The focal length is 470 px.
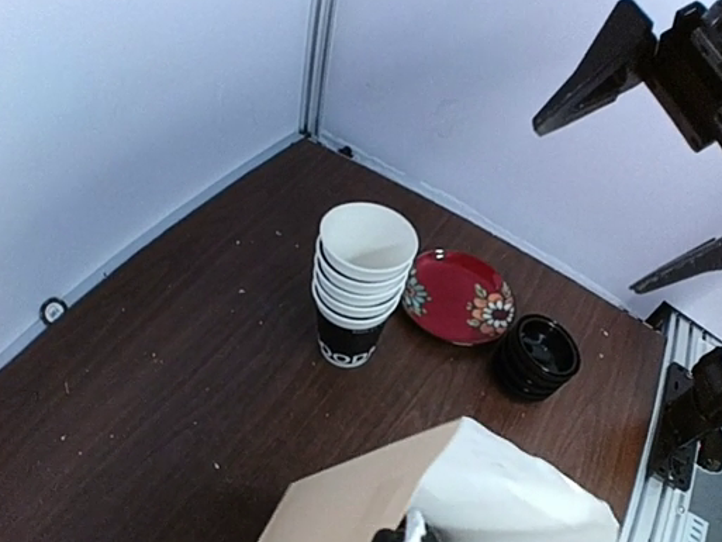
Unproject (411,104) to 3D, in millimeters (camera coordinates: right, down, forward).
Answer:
(79, -272, 742)

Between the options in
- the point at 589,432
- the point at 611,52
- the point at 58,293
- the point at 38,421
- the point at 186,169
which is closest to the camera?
the point at 611,52

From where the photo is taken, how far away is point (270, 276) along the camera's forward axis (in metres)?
0.605

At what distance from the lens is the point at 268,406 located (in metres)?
0.487

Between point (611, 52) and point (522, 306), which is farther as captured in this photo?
point (522, 306)

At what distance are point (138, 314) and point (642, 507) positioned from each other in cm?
65.3

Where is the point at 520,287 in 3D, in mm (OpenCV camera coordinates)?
(228, 23, 652)

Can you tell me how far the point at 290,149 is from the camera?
0.801 meters

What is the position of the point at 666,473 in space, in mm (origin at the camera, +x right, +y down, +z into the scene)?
(377, 248, 464)

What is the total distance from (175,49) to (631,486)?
2.547 ft

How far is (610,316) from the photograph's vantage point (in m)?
0.639

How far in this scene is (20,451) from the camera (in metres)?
0.401

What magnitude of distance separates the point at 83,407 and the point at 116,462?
0.257ft

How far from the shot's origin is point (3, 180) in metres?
0.408

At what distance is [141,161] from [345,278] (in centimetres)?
36.4

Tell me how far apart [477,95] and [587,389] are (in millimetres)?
452

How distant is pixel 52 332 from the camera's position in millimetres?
504

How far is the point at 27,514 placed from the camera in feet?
1.178

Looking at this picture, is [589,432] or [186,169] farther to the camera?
[186,169]

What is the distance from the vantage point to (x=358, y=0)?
0.677m

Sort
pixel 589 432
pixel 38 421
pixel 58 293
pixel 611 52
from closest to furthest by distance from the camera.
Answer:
pixel 611 52
pixel 38 421
pixel 589 432
pixel 58 293

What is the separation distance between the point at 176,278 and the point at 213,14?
1.145 ft

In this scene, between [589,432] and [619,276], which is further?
[619,276]
